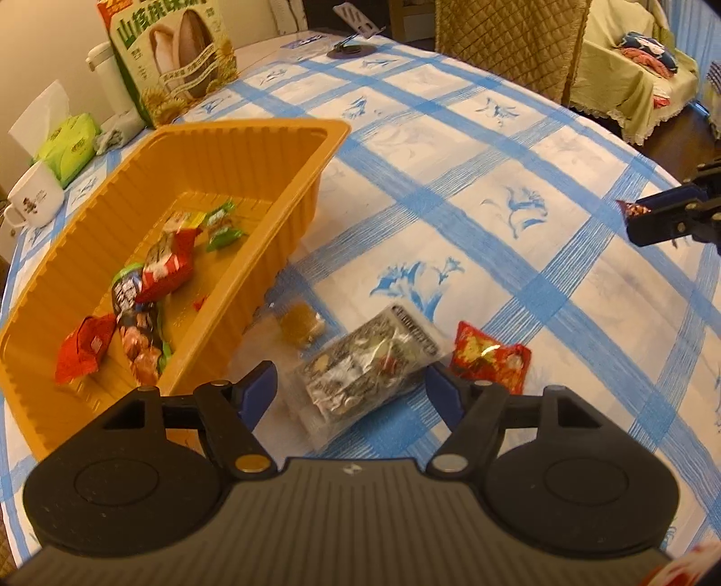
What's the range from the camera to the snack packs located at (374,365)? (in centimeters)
15.2 centimeters
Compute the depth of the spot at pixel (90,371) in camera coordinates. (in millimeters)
175 millimeters
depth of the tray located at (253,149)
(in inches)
9.4 inches
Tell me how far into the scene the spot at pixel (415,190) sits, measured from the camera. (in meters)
0.250 meters
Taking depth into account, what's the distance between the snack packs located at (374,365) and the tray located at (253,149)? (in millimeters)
188 millimeters
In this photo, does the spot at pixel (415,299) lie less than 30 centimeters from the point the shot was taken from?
yes
